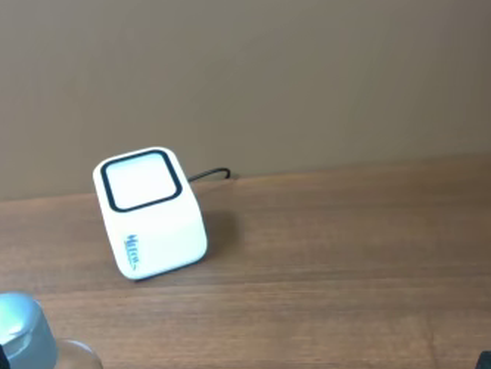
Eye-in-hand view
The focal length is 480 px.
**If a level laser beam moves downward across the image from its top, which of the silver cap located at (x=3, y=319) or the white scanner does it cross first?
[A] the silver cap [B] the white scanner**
[B] the white scanner

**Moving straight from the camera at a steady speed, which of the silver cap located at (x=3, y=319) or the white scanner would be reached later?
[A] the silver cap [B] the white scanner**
[B] the white scanner

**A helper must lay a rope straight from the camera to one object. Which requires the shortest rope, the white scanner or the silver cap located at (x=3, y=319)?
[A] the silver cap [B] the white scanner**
[A] the silver cap

